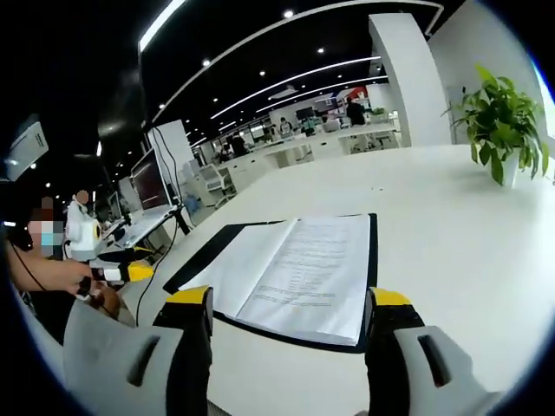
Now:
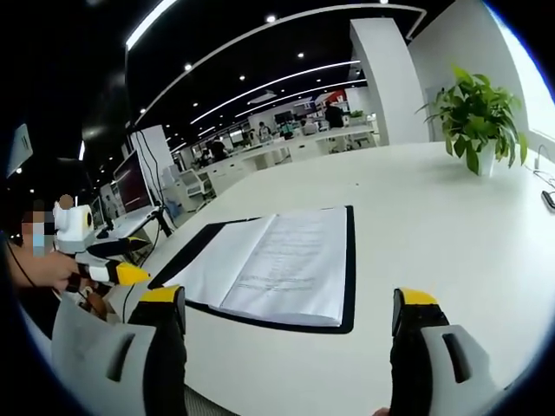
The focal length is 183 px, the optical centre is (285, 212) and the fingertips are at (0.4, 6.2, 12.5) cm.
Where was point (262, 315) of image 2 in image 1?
[279, 330]
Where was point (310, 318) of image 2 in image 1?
[327, 336]
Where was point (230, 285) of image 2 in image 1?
[247, 295]
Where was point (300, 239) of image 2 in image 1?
[321, 249]
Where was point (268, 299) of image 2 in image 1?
[286, 313]
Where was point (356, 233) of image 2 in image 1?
[379, 245]
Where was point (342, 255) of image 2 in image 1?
[363, 269]
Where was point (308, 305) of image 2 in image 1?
[326, 323]
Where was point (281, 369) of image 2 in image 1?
[294, 385]
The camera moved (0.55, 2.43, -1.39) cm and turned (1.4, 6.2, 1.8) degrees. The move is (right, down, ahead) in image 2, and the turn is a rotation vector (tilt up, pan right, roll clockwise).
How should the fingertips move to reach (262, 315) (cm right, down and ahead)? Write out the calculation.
Same point in image 1: (279, 330)
Lens distortion: too large to triangulate
Depth ≈ 21.7 cm
Right of the camera ≈ -3.1 cm
Down from the camera ≈ 14.0 cm
Offset = (right, down, depth) - fingertips = (-3.1, 14.0, 21.7) - (0.4, 6.2, 12.5) = (-3.5, 7.8, 9.2) cm
If I closed now, would that point be between the fingertips? no
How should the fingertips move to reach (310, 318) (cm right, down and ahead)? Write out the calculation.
Same point in image 1: (327, 336)
Lens distortion: too large to triangulate
Depth ≈ 19.4 cm
Right of the camera ≈ 3.0 cm
Down from the camera ≈ 12.9 cm
Offset = (right, down, depth) - fingertips = (3.0, 12.9, 19.4) - (0.4, 6.2, 12.5) = (2.6, 6.7, 6.9) cm
If I closed now, would that point be between the fingertips? no
